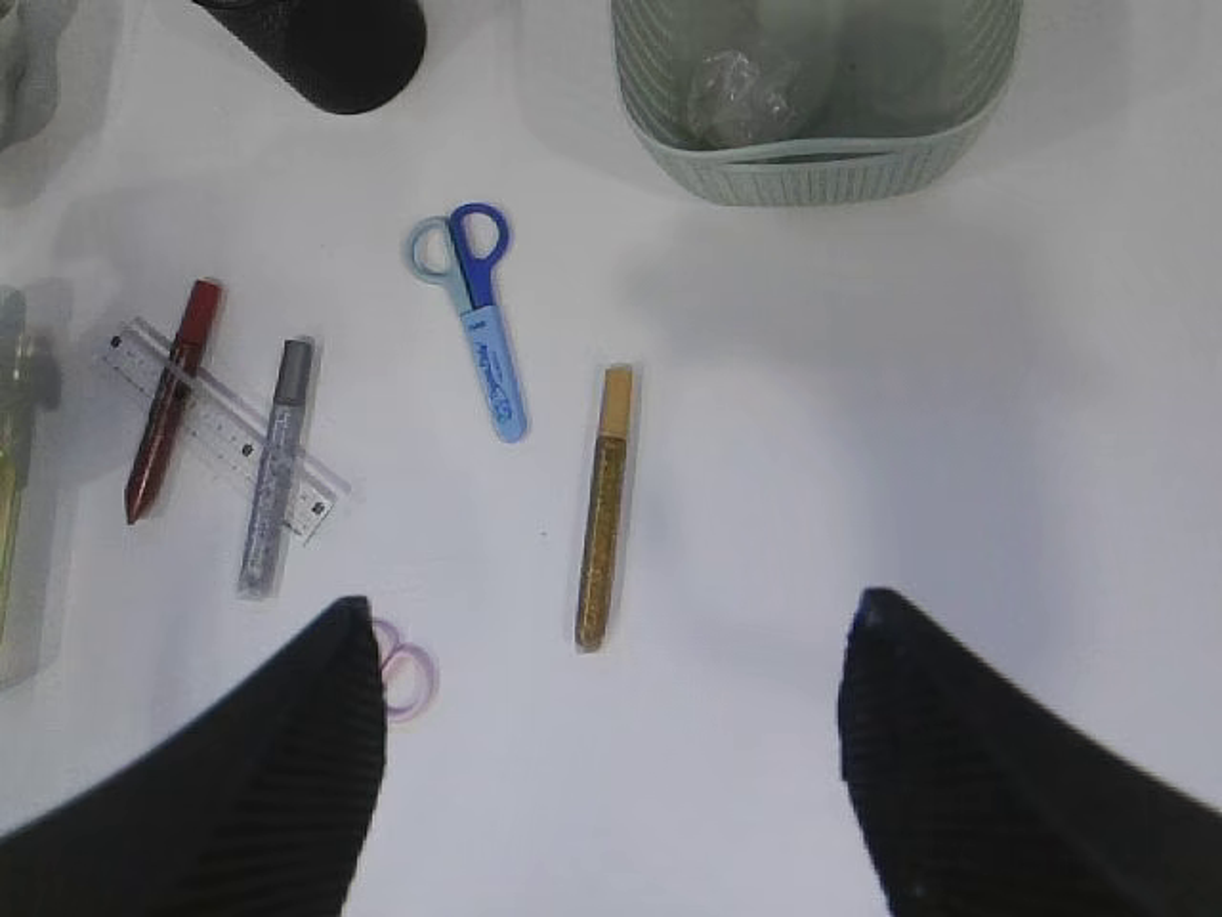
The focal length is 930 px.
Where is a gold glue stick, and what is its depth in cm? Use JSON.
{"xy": [617, 383], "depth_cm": 43.9}
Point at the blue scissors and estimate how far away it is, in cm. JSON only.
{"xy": [464, 276], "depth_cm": 47.1}
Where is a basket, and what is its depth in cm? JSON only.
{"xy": [863, 151], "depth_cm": 35.3}
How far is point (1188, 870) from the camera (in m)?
0.063
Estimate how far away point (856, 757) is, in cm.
11.3
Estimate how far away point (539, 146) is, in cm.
47.6
